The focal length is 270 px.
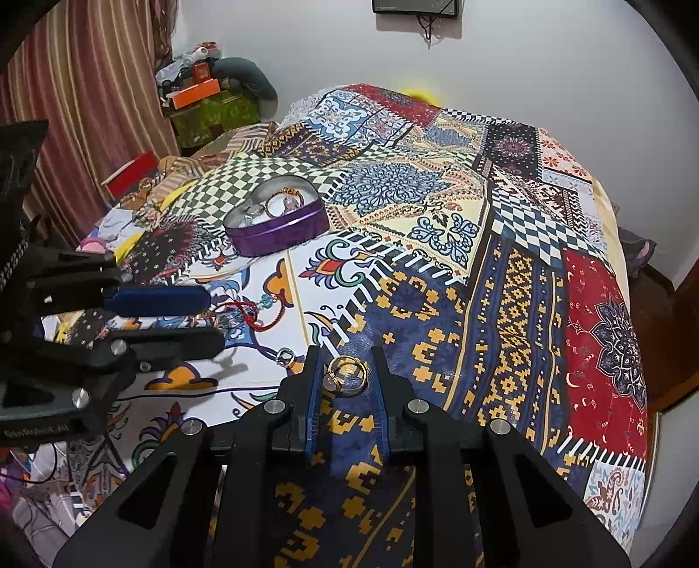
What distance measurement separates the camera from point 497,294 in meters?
0.18

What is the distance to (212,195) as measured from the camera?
0.33 meters

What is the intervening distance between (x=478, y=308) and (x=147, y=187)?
3.439 feet

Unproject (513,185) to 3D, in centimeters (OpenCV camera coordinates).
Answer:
(26.0, -15.4, 32.2)

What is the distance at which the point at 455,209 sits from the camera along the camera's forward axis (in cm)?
21.2

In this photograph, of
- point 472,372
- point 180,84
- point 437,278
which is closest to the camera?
point 472,372

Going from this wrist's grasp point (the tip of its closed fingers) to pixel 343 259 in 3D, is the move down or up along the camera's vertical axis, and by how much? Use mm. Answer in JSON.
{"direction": "up", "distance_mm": 57}

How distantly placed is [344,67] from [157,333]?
5.177 feet

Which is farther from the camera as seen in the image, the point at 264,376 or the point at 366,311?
the point at 366,311

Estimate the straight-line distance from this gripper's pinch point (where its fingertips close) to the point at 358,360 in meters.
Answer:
0.009

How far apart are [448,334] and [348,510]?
0.10 m

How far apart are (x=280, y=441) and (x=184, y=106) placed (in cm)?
176.2

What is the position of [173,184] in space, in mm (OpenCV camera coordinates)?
(-567, -355, 739)

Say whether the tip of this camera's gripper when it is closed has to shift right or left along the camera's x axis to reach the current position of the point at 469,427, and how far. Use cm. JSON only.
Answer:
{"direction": "right", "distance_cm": 3.9}

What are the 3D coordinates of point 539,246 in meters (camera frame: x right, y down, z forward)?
(0.190, -0.041, 0.204)

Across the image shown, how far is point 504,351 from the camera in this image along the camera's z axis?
130 millimetres

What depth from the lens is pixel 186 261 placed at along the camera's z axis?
255mm

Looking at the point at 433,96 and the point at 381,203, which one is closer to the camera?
the point at 381,203

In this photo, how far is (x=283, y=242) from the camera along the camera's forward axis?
24.0cm

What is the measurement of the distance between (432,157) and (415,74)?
3.636ft

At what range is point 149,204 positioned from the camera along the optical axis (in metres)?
0.68

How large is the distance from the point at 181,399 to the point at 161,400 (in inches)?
0.46

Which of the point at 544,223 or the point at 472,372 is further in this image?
the point at 544,223

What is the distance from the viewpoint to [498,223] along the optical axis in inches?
8.37

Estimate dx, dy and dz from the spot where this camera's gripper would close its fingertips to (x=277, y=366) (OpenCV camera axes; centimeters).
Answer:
(-3.4, 0.3, 0.4)

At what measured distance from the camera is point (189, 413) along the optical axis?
0.11 metres

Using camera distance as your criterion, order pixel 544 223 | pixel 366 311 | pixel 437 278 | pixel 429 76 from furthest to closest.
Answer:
1. pixel 429 76
2. pixel 544 223
3. pixel 437 278
4. pixel 366 311
